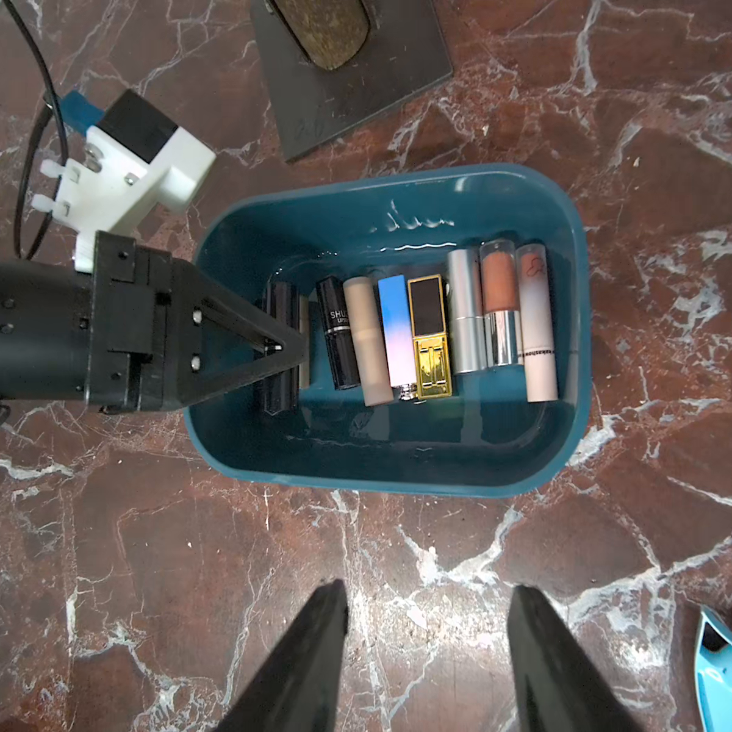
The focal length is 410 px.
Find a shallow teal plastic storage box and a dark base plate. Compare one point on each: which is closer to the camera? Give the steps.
Shallow teal plastic storage box: pixel (476, 443), depth: about 27.3 cm
Dark base plate: pixel (322, 102), depth: about 32.6 cm
Depths: 27.3 < 32.6
Closer: shallow teal plastic storage box
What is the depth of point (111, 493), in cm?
35.9
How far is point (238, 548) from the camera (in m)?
0.321
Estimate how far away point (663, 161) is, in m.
0.260
